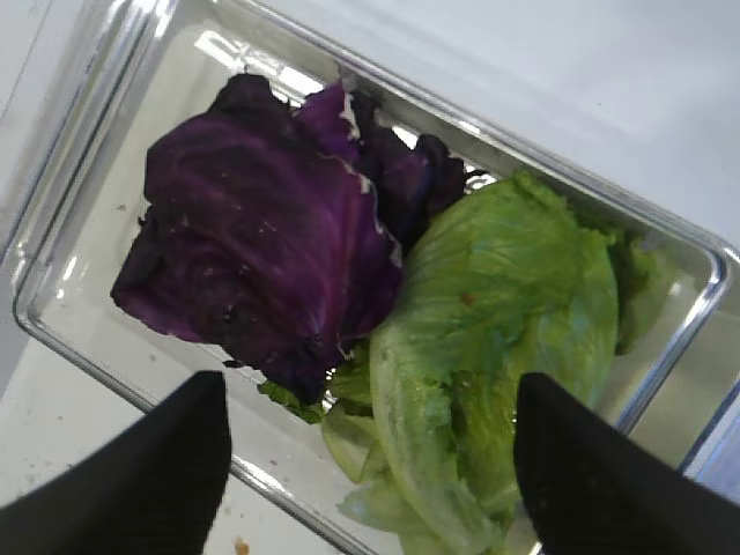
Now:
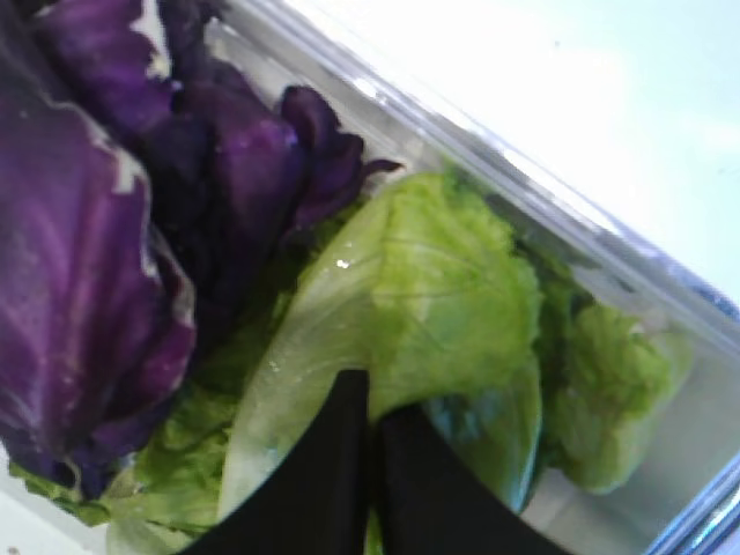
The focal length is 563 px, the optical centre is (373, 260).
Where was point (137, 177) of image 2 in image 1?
[370, 185]
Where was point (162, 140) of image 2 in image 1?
[372, 168]
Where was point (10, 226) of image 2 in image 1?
[309, 216]
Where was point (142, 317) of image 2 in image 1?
[375, 257]
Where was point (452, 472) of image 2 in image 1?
on the gripper
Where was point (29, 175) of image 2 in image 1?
[316, 190]
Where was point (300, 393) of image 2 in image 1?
[458, 302]
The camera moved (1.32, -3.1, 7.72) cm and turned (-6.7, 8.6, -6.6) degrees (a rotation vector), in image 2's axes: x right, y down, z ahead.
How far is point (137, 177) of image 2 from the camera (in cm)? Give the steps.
Match in image 1: (370, 185)
Lens distortion: small
Without the rotation = (370, 185) rotated by (6.7, -8.6, 6.6) degrees = (297, 111)
Shift in x = 297 - 137 = 160 px
Pixels from centre = 297 - 373 = -76 px
Depth = (focal length * move right - pixels from centre * move ahead) / shift = (563 * 1.32 - (-76) * 7.72) / 160 = (743.16 - (-586.72)) / 160 = 1329.88 / 160 = 8.3 cm
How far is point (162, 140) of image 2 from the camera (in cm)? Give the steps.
Match in image 1: (372, 168)
Lens distortion: small
Without the rotation = (372, 168) rotated by (6.7, -8.6, 6.6) degrees = (301, 93)
Shift in x = 301 - 162 = 139 px
Pixels from centre = 301 - 373 = -72 px
Depth = (focal length * move right - pixels from centre * move ahead) / shift = (563 * 1.32 - (-72) * 7.72) / 139 = (743.16 - (-555.84)) / 139 = 1299 / 139 = 9.3 cm
